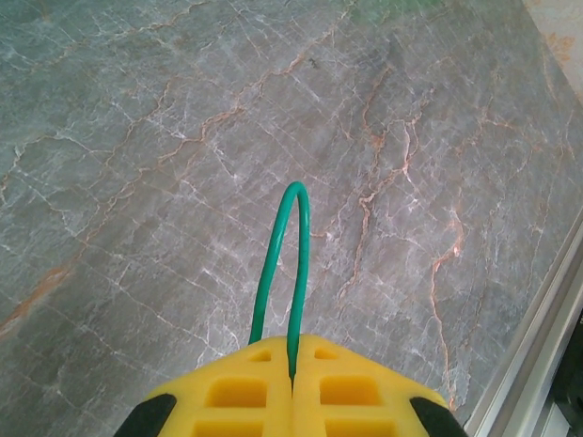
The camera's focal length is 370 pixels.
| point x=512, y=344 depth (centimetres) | 25.5 |
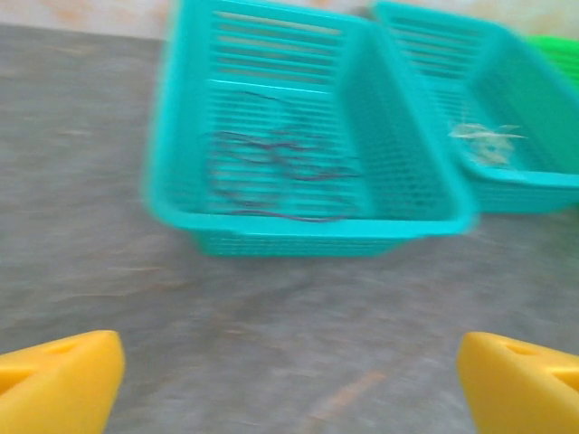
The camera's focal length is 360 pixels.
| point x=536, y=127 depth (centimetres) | 51.2 |
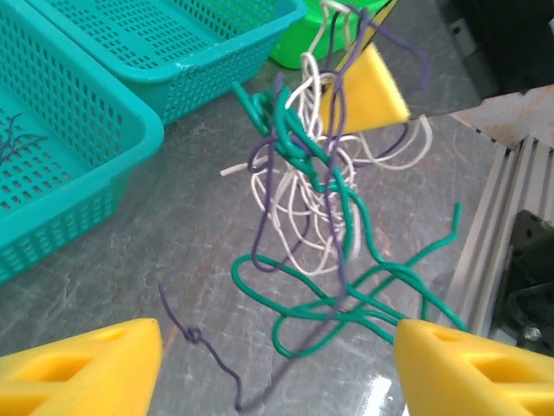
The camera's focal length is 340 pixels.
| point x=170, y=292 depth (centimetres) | 28.6 |
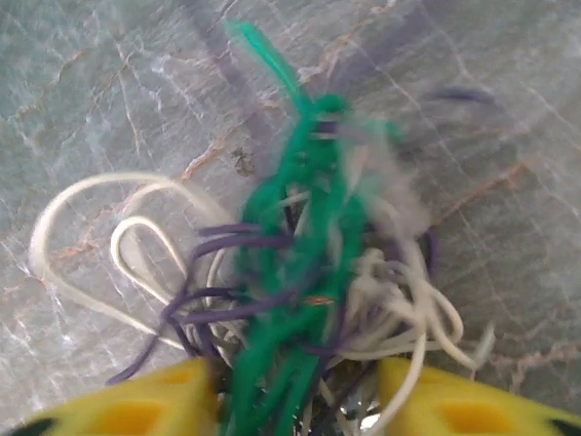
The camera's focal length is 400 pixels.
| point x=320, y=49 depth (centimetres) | 10.1 |
